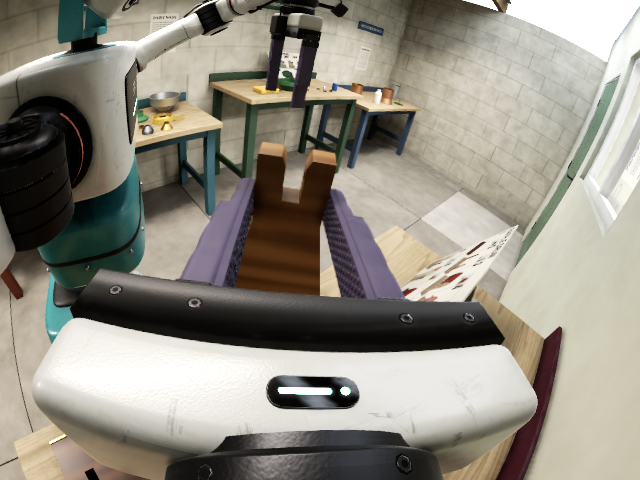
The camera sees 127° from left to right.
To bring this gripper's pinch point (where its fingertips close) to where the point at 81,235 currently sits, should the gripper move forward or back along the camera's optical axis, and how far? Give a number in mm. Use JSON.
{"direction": "forward", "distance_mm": 98}

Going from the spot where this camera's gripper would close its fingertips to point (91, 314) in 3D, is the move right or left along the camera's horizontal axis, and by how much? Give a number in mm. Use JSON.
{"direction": "left", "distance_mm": 36}

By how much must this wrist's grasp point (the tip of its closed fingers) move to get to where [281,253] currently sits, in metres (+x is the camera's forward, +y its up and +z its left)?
(0.026, -0.041, 0.009)

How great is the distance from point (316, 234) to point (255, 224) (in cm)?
4.6

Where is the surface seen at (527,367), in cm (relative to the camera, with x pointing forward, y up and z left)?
(58.7, -34.6, -56.2)

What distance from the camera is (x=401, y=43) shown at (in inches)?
126.61

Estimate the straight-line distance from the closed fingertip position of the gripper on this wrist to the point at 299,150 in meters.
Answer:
3.095

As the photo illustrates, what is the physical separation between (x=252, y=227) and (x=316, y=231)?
0.048m

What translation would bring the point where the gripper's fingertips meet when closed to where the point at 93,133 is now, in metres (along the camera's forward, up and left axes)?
(0.020, 0.083, 0.218)

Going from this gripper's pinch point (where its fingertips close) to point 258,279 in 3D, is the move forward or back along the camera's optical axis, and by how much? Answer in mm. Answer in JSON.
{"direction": "forward", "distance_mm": 49}

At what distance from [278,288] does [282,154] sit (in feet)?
0.441

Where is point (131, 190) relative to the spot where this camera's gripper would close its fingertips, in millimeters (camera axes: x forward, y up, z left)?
(175, 48, 273)

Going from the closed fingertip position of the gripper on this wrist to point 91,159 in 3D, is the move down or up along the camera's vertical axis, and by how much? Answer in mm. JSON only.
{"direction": "up", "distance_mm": 58}

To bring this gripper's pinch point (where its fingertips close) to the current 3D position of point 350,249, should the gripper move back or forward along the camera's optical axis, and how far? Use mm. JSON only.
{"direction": "back", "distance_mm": 73}

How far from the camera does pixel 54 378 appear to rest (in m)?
0.036

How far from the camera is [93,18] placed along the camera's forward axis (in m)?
0.245

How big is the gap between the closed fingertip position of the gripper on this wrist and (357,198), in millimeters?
2469

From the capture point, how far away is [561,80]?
2.037m

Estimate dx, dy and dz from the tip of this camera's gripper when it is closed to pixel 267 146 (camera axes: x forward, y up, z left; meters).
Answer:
(-0.028, 0.031, 0.012)

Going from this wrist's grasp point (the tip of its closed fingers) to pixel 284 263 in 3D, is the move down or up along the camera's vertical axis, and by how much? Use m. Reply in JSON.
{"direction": "down", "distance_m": 0.049}
